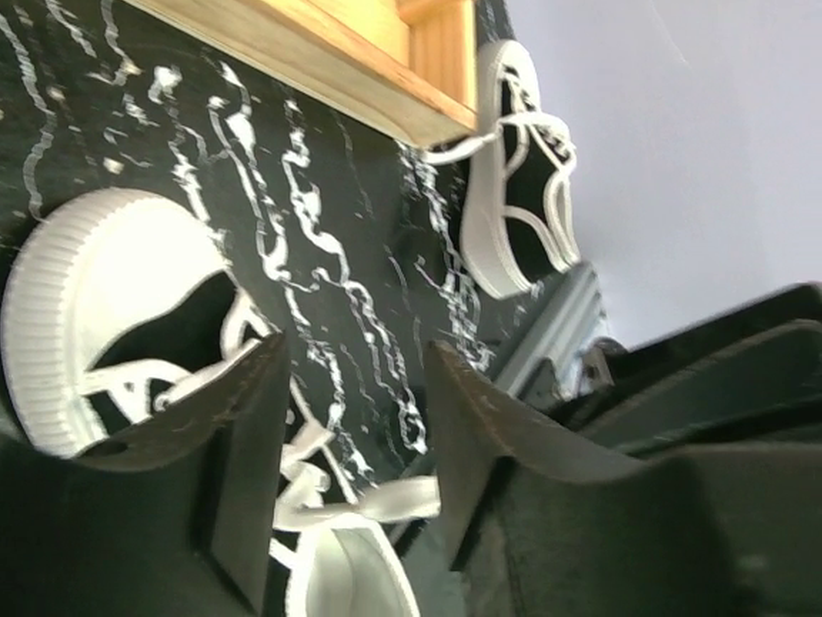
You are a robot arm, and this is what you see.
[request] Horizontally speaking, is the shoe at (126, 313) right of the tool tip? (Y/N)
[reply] N
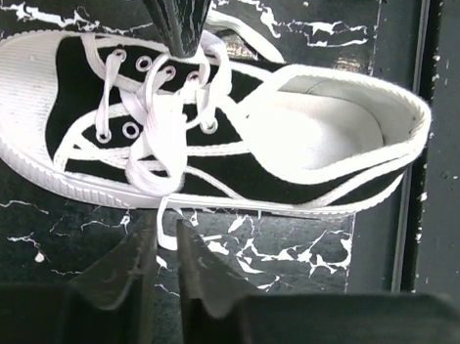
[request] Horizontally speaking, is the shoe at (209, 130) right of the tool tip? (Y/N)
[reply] Y
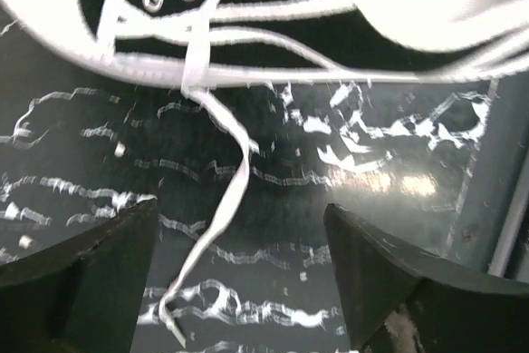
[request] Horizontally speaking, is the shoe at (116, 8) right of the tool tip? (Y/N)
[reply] N
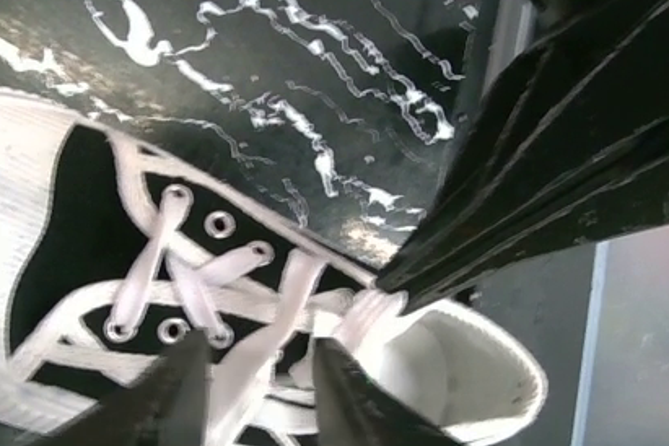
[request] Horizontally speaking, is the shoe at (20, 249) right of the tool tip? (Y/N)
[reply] N
